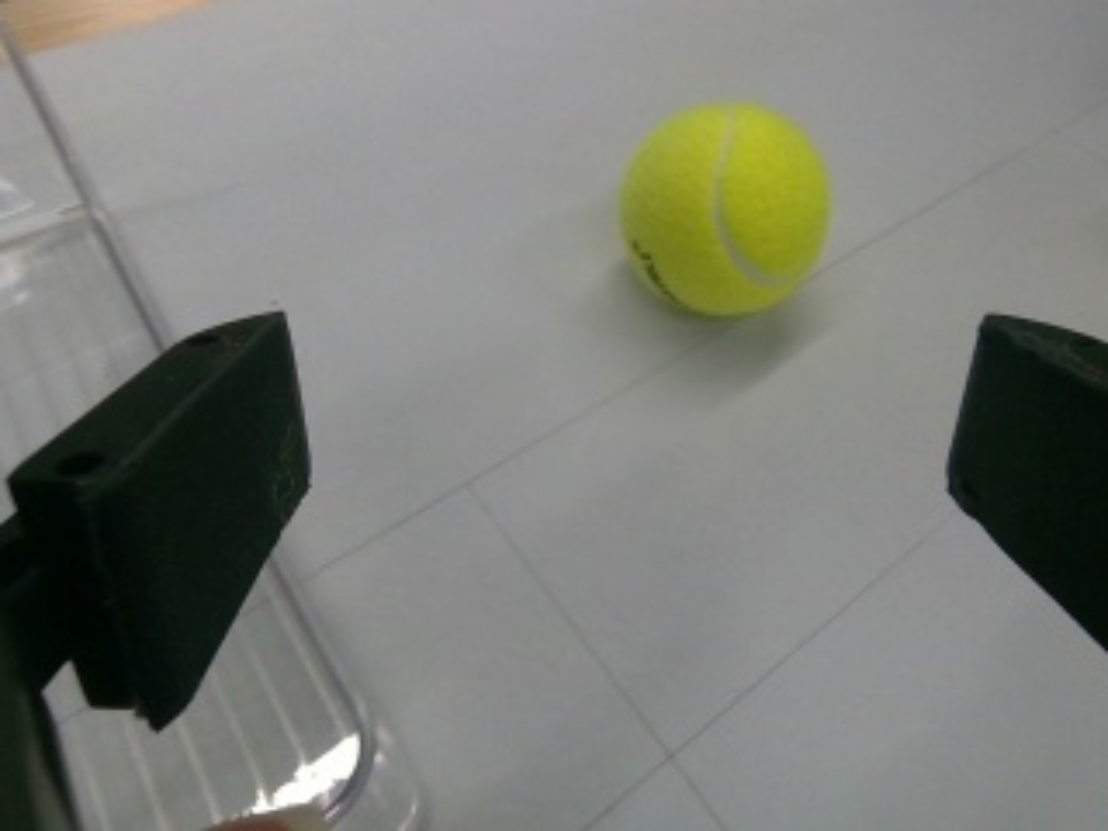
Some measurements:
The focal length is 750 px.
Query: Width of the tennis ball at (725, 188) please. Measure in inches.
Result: Maybe 2.4 in.
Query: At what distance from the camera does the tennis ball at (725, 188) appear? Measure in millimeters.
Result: It's roughly 212 mm from the lens.
